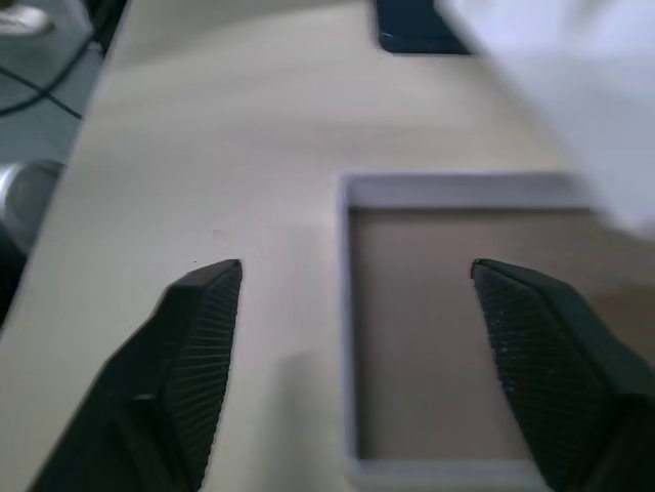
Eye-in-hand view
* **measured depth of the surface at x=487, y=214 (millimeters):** 146
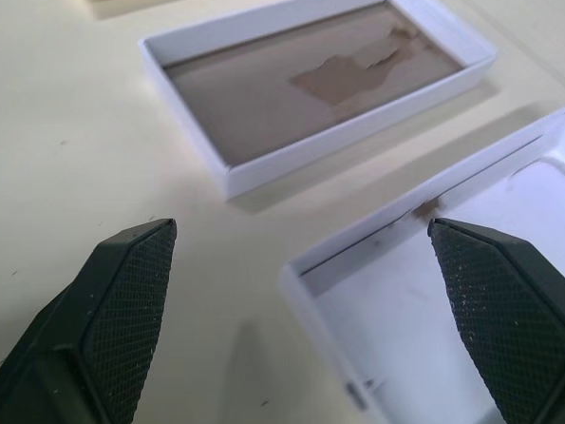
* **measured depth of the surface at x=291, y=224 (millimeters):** 169
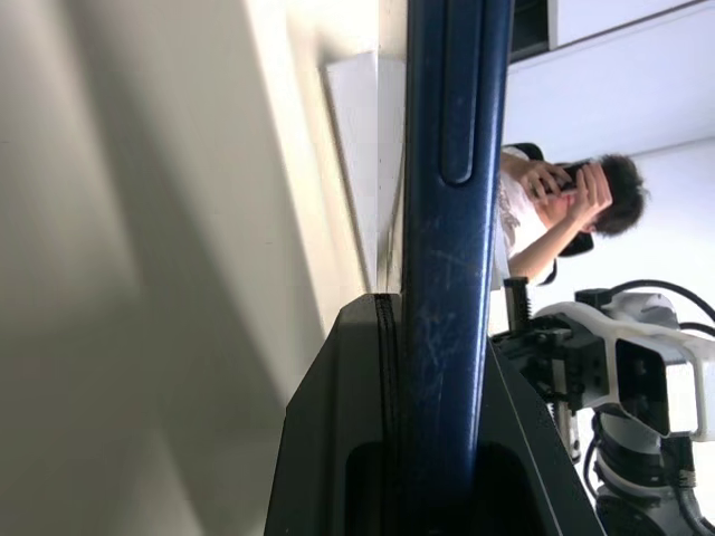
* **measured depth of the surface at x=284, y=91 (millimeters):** 164
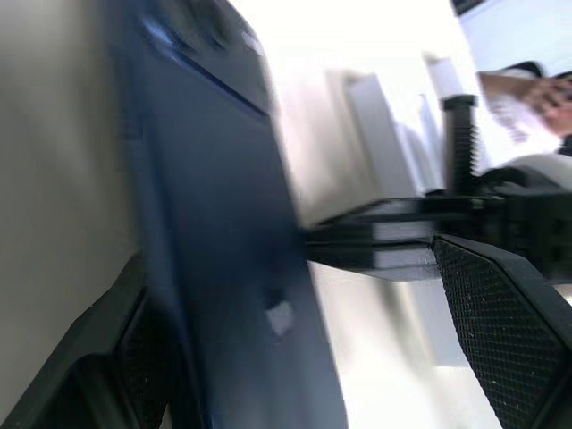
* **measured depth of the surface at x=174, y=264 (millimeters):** 68
